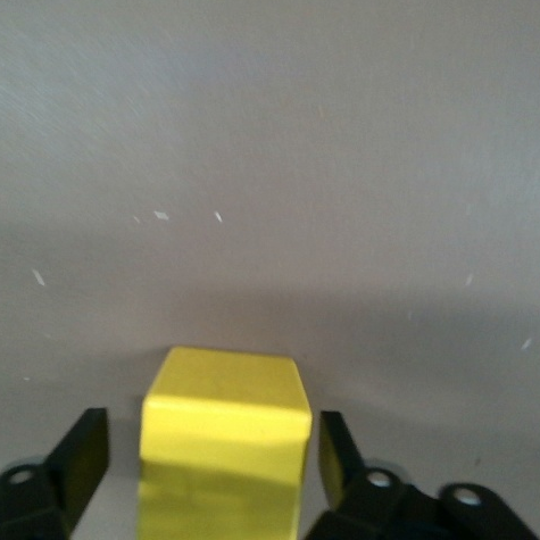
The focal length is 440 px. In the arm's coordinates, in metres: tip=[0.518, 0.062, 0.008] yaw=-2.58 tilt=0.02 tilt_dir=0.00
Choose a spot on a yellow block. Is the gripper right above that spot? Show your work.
Yellow block: at (226, 415)
Where the gripper would land: (217, 429)
Gap right in the picture ~ 0.006 m
Gap up in the picture ~ 0.019 m
Picture right, in the arm's axes = (cos(yaw), sin(yaw)) = (cos(-2.58), sin(-2.58)) = (-0.846, -0.533)
Picture up, in the arm's axes = (-sin(yaw), cos(yaw)) = (0.533, -0.846)
Move = gap right * picture right + gap up * picture up = 0.006 * (-0.846, -0.533) + 0.019 * (0.533, -0.846) = (0.005, -0.019) m
New position = tip + move = (0.518, 0.062) + (0.005, -0.019) = (0.523, 0.043) m
Length of the move = sqrt(0.005**2 + (-0.019)**2) = 0.01965 m
Lined up (within 0.02 m)? 0.01965 < 0.02, so yes
